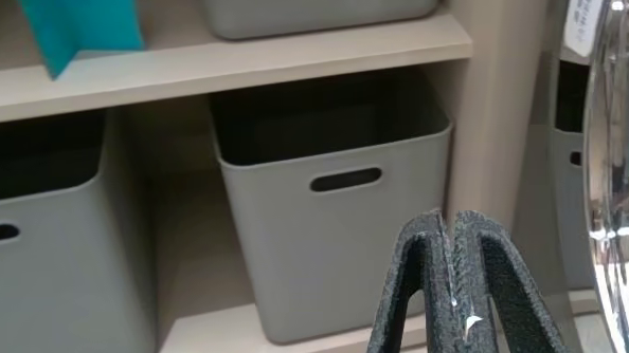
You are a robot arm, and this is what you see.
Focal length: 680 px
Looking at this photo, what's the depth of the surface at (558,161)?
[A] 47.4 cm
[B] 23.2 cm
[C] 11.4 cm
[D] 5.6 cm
[A] 47.4 cm

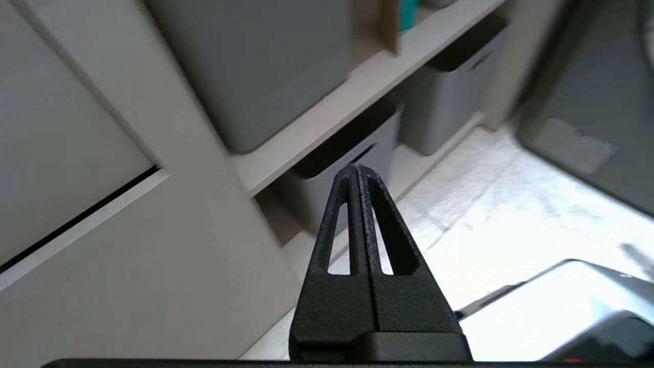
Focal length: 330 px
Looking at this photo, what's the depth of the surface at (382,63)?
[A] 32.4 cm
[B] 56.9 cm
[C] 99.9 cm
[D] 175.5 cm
[B] 56.9 cm

